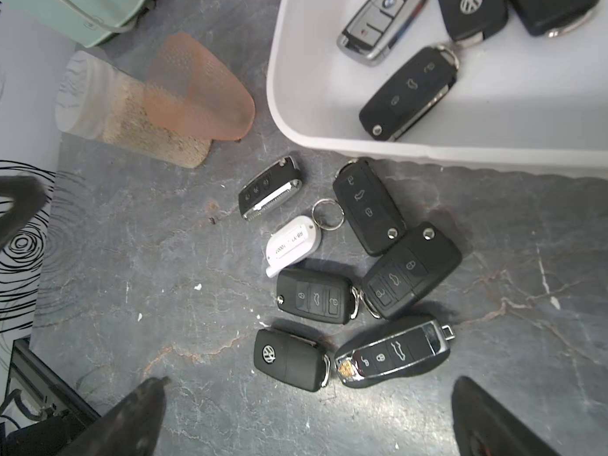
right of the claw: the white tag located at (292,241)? No.
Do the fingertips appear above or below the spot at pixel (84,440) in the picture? Above.
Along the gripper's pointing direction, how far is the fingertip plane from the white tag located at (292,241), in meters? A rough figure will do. 0.14 meters.
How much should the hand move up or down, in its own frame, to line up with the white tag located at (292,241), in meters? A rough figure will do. 0.04 meters down.
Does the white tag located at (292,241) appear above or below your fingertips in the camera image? Above.
